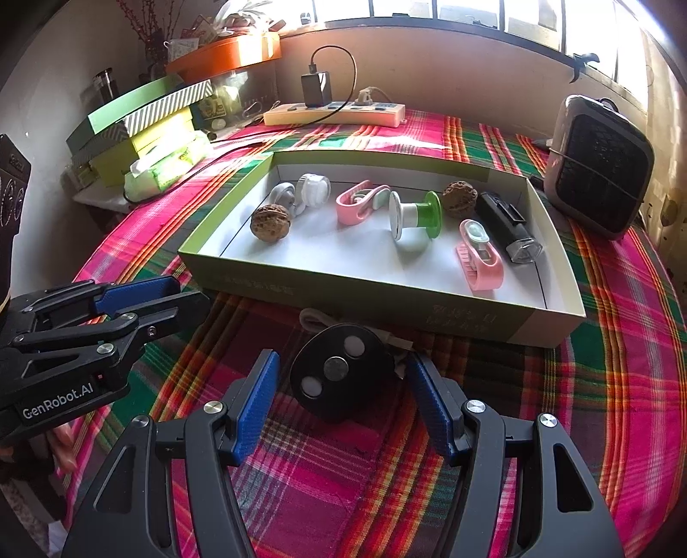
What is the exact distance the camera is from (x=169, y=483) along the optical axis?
4.8 cm

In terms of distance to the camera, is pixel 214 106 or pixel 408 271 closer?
pixel 408 271

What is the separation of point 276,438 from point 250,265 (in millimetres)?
87

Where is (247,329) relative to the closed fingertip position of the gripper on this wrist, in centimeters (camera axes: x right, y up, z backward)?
(-5.6, 1.2, -1.9)

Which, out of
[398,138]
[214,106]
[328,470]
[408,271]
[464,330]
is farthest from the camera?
[214,106]

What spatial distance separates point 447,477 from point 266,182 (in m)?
0.259

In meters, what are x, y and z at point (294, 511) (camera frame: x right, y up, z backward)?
(-0.021, -0.100, -0.085)

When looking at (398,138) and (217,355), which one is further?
(398,138)

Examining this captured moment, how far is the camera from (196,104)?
1.495ft

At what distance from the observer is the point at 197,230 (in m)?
0.155

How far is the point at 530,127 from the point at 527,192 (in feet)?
1.298

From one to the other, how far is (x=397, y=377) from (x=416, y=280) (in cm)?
6.3

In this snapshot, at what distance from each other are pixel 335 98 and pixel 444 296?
1.971 ft

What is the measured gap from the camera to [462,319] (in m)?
0.119

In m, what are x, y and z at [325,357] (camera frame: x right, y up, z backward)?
(-0.007, -0.030, -0.112)

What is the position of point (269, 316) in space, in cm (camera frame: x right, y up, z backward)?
(-4.3, -1.7, -15.3)

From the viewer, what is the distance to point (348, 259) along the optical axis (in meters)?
0.174

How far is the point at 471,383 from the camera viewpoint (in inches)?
4.57

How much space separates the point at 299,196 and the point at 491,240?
0.154m

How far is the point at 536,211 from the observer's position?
0.158 meters

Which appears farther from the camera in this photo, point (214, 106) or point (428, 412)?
point (214, 106)

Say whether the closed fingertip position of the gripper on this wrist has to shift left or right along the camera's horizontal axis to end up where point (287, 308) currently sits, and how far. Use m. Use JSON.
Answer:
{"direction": "left", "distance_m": 0.033}

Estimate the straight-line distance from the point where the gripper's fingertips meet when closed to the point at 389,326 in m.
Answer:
0.030

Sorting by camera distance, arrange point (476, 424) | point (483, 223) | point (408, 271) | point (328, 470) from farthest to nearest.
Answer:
point (483, 223)
point (408, 271)
point (328, 470)
point (476, 424)

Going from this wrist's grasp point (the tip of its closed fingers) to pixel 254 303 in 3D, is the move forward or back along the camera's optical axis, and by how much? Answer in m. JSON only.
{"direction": "forward", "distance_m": 0.030}

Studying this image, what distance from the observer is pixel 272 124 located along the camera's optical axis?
41.5cm

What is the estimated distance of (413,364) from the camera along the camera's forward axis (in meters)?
0.107
